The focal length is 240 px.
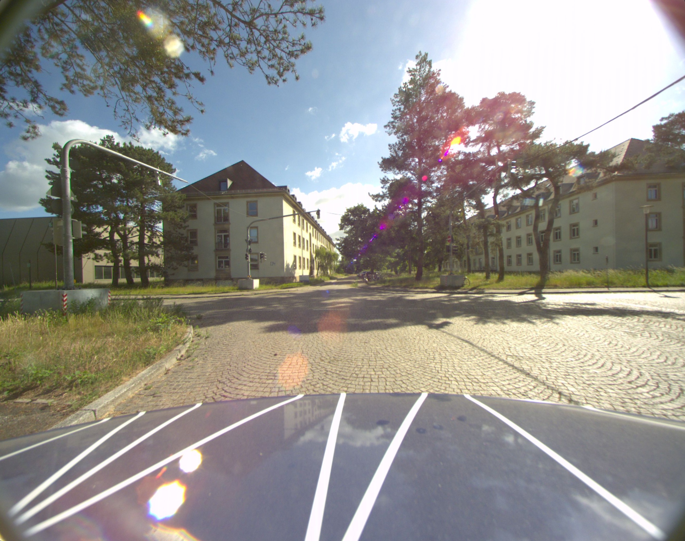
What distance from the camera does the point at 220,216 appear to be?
3388 cm

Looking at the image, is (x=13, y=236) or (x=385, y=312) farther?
(x=13, y=236)

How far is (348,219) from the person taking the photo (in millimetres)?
39016

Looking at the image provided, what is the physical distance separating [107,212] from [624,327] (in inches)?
1423

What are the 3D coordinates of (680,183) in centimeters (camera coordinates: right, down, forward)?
(3922, -1038, 2800)

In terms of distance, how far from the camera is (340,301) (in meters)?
13.4

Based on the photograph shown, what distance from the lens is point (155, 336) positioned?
18.3 feet

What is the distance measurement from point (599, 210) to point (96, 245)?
5623cm

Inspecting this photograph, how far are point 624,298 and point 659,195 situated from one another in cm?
2929

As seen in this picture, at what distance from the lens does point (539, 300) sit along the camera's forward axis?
12.4 m

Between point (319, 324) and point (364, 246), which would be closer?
point (319, 324)

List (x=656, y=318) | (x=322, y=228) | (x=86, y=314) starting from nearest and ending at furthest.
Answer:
1. (x=86, y=314)
2. (x=656, y=318)
3. (x=322, y=228)

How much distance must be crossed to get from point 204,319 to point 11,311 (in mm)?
5944

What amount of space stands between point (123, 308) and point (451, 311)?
11.3 metres

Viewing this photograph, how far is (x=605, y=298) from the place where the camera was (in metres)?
12.7

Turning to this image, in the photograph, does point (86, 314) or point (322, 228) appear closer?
point (86, 314)

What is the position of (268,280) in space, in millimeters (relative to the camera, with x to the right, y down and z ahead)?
(-9887, 1000, 31581)

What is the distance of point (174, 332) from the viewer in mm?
6501

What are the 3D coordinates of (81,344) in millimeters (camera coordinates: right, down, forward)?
(-5714, 1560, 5245)

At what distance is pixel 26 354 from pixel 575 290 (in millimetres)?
24655

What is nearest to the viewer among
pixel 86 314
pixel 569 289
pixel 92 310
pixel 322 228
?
pixel 86 314

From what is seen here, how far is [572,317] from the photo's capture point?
8221mm

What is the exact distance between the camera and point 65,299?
751cm
